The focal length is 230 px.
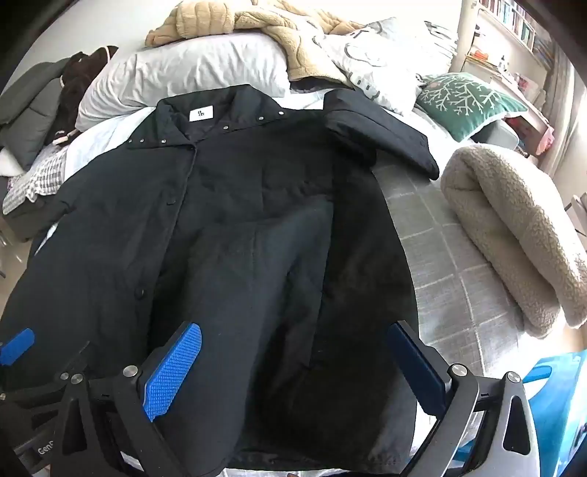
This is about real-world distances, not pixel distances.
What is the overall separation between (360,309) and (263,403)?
116 mm

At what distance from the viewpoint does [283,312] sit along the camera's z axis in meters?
0.193

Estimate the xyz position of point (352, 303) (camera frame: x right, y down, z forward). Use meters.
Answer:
(0.052, 0.046, 0.193)

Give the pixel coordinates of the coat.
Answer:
(228, 228)

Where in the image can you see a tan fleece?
(256,26)

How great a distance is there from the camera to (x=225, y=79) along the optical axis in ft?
1.522

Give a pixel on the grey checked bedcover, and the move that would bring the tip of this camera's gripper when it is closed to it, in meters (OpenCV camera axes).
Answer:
(458, 286), offset (0.181, 0.003, 0.072)

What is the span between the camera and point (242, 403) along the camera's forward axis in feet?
0.420

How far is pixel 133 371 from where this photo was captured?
0.061 m

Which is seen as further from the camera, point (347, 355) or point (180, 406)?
point (347, 355)

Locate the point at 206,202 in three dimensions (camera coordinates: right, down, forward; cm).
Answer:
(-11.4, -6.4, 27.9)

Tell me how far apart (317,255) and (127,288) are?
0.691 ft

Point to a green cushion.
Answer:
[466, 98]

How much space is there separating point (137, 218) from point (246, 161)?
18.5cm

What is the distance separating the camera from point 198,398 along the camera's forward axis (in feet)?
0.368

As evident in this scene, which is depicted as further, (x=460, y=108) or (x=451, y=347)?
(x=460, y=108)

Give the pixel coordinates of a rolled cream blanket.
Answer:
[514,228]

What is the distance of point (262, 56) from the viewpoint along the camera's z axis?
435mm

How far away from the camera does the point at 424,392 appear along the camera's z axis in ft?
0.216

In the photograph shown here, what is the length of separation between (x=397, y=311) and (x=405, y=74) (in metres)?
0.711

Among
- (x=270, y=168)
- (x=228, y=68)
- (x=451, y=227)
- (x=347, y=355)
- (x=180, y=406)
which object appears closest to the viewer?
(x=180, y=406)

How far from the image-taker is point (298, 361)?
171mm
